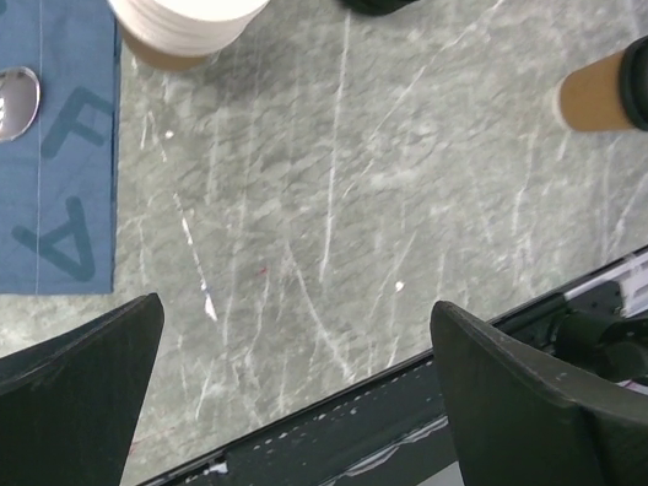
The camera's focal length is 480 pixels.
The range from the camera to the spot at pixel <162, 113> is 0.365 m.
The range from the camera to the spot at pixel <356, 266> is 0.439 m.
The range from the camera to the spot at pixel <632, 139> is 0.585 m.
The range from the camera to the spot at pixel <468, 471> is 0.114 m.
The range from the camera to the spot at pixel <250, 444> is 0.406 m.
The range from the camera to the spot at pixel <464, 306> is 0.492 m.
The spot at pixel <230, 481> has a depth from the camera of 0.399 m.
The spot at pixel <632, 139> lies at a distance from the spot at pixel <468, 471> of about 0.607 m.
